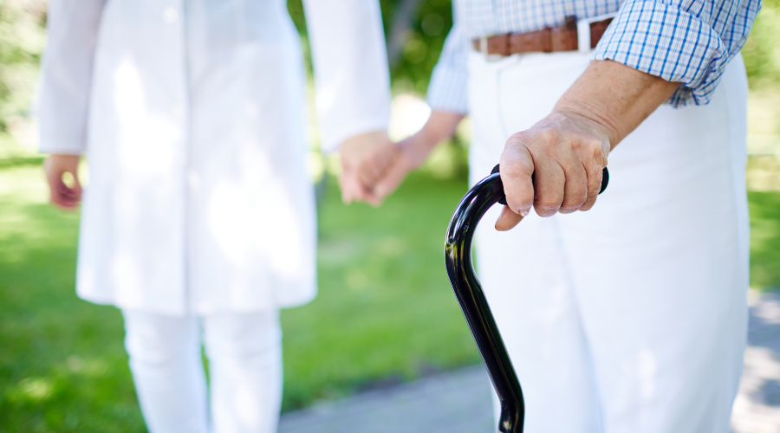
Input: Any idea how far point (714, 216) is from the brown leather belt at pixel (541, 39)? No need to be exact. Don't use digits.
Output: Thirty-three centimetres.
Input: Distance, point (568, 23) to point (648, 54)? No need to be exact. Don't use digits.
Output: Sixteen centimetres.
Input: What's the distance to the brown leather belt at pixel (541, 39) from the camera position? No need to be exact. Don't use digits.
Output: Ninety-four centimetres.
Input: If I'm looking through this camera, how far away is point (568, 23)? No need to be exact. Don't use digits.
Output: Ninety-one centimetres.
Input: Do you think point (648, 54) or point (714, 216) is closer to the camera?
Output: Point (648, 54).
